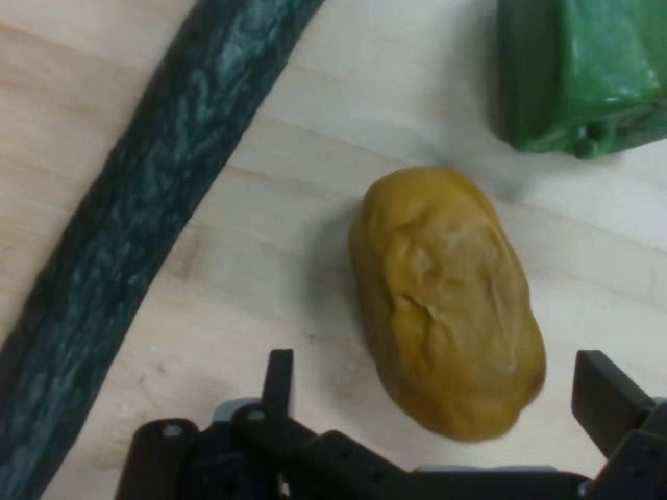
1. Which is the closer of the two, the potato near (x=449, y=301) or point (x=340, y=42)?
potato near (x=449, y=301)
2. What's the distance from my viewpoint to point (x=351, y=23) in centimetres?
25.3
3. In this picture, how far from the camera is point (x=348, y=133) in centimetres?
24.8
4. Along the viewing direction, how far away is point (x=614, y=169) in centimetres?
25.8
